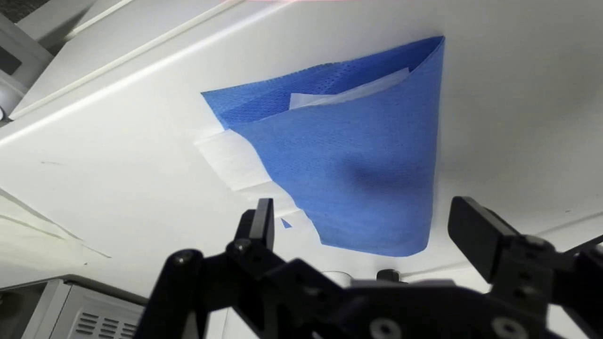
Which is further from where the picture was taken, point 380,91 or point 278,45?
point 380,91

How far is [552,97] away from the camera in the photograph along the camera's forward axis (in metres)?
0.28

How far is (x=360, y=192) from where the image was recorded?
34.2 centimetres

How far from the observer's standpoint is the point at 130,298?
0.76m

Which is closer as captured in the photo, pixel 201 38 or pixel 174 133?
pixel 201 38

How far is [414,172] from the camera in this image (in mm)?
321

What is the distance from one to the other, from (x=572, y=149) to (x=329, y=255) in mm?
358

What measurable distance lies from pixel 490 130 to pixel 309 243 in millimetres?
307

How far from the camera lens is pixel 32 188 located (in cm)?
39.3

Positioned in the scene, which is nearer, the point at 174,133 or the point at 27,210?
the point at 174,133

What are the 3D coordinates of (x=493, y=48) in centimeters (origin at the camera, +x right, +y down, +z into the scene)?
(14.6, -8.9, 23.9)

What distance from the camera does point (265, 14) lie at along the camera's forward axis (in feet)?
0.73

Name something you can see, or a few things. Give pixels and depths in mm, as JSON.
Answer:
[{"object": "blue placemat", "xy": [360, 169], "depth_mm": 320}]

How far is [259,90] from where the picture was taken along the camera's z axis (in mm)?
268

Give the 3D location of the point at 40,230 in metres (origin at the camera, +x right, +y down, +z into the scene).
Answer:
(-0.380, 0.092, 0.479)

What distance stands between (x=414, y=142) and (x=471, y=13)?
11.5 cm

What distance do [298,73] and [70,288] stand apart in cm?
65.1

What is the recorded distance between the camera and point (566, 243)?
1.631ft
